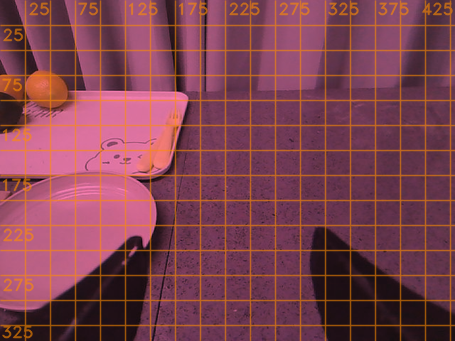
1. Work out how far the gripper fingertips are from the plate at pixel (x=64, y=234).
0.357m
